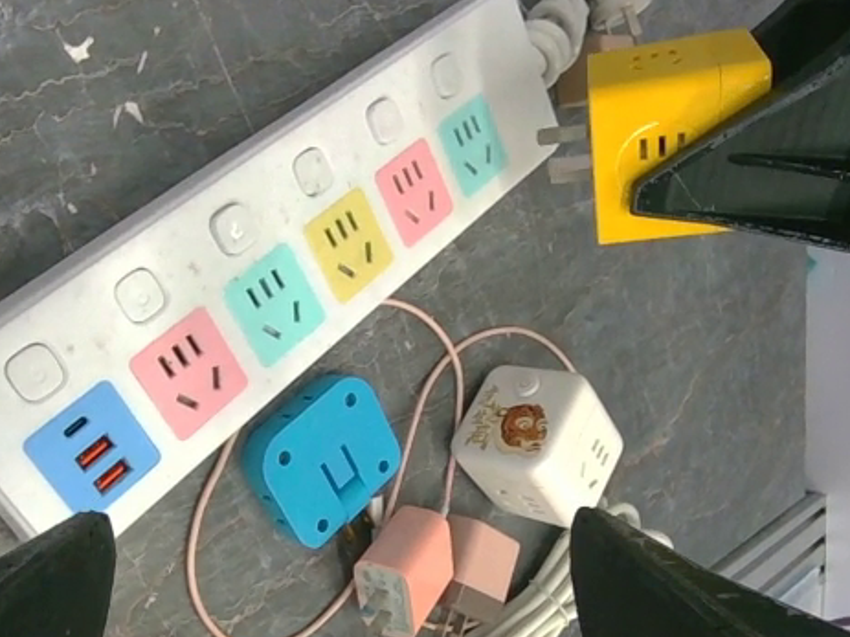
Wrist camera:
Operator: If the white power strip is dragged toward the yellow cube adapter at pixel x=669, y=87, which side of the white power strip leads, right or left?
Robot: right
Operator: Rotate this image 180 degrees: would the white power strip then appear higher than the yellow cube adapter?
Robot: yes
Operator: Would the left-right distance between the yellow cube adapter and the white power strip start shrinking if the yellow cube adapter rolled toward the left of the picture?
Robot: yes
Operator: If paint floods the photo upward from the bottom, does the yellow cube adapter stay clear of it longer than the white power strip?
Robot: yes
